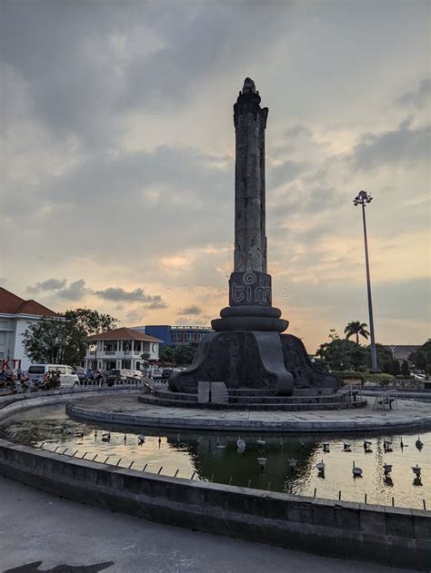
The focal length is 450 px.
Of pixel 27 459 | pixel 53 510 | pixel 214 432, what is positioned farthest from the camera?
pixel 214 432

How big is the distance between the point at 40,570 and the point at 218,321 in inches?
610

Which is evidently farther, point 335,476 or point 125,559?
point 335,476

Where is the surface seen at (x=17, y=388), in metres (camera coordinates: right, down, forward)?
(-10.00, 5.15, 22.59)

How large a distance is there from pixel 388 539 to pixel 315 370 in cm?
1447

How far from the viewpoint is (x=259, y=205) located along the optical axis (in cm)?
2016

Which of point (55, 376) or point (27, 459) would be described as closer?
point (27, 459)

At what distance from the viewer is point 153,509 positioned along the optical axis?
507cm

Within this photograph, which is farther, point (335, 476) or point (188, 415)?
point (188, 415)

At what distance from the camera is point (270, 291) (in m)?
19.9

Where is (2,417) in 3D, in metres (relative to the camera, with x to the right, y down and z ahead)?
(-6.44, 3.95, 13.49)

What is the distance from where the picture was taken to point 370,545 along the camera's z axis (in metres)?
4.08

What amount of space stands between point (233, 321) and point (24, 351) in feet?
121

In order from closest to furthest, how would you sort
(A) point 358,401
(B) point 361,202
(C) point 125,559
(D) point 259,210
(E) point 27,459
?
(C) point 125,559, (E) point 27,459, (A) point 358,401, (D) point 259,210, (B) point 361,202

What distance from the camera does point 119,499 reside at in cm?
534

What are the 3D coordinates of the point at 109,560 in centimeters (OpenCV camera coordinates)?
(-97, 251, 409)

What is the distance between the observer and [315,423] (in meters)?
11.1

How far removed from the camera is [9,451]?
23.0ft

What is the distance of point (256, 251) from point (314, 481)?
13753mm

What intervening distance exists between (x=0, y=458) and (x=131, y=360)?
5756 cm

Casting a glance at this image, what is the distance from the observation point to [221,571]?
12.8 ft

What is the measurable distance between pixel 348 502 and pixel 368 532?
1.01ft

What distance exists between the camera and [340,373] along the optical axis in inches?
1481
